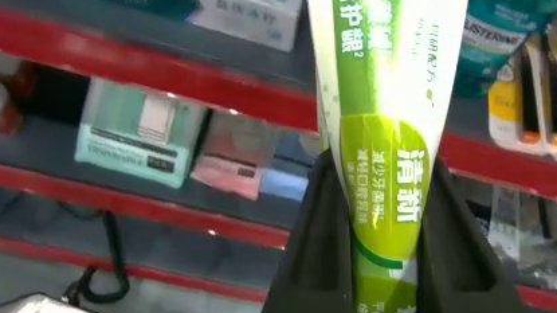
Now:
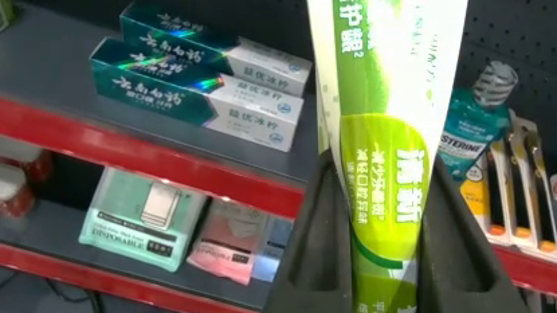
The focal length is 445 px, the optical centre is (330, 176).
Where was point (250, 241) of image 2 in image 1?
[255, 154]
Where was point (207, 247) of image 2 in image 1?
[211, 162]
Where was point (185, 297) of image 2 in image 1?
[196, 214]
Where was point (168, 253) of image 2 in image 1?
[170, 169]
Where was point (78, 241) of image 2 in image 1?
[75, 159]
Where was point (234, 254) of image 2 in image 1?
[239, 168]
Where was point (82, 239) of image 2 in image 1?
[79, 157]
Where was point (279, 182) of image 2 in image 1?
[281, 87]
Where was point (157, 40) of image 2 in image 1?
out of view
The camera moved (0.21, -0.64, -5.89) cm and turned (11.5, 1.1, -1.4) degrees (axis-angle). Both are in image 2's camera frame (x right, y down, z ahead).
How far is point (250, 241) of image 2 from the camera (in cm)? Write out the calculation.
In image 1: (255, 154)
Lens distortion: small
Without the rotation = (255, 154) rotated by (-11.5, -1.1, 1.4) degrees = (245, 242)
Shift in x = 245 − 250 = -5 px, too small to triangulate
Depth ≈ 83.9 cm
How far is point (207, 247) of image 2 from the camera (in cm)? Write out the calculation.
In image 1: (211, 162)
Lens distortion: small
Without the rotation = (211, 162) rotated by (-11.5, -1.1, 1.4) degrees = (199, 249)
Shift in x = 199 − 207 = -8 px, too small to triangulate
Depth ≈ 81.8 cm
